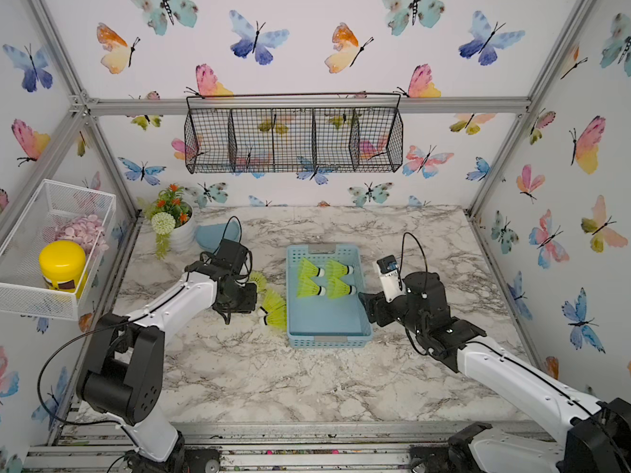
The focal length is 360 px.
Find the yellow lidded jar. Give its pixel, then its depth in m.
(63, 262), 0.642 m
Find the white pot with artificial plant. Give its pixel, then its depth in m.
(171, 216), 1.025 m
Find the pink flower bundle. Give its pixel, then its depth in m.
(88, 230), 0.704 m
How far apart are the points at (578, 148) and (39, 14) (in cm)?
123.9
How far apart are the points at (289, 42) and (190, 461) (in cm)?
96.9
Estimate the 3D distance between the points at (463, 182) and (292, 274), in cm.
64.4
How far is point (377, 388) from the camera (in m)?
0.864
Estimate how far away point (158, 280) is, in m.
1.052
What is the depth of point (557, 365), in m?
0.897
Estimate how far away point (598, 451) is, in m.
0.401
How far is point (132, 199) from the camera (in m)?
1.198
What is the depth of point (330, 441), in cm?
80.9
